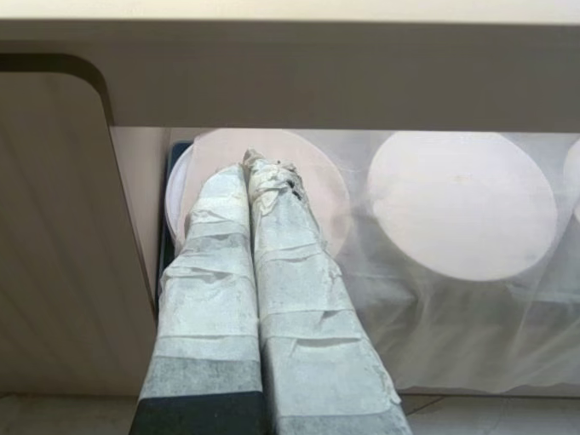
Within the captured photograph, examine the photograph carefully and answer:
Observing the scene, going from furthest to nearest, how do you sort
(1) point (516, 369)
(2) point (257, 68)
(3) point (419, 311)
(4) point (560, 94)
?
(1) point (516, 369)
(3) point (419, 311)
(4) point (560, 94)
(2) point (257, 68)

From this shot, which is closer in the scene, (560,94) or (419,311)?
(560,94)

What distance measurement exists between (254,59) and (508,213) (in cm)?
54.8

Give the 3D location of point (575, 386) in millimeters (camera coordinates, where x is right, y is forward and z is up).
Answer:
(503, 1063, -304)

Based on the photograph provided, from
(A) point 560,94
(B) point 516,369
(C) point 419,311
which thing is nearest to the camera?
(A) point 560,94

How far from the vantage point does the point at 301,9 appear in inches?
11.22

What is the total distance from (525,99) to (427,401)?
87.3 centimetres

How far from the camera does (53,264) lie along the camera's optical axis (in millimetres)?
503

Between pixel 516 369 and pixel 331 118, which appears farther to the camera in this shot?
pixel 516 369

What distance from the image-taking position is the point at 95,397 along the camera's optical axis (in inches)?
40.39

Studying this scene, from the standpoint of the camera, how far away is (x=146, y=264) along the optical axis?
54.5cm

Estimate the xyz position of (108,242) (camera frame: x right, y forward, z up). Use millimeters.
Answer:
(-163, 469, -23)

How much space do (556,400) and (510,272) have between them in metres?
0.571

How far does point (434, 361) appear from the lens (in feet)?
2.788

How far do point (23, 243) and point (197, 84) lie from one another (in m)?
0.255

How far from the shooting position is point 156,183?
25.62 inches

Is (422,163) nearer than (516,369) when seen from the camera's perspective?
Yes

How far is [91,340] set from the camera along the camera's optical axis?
0.716m

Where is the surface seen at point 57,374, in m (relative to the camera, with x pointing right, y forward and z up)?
(-0.390, 0.862, -0.264)

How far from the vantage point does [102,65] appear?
30.0 centimetres

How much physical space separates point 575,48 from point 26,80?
1.001ft

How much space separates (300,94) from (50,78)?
0.150 meters

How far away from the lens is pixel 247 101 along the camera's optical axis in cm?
34.3
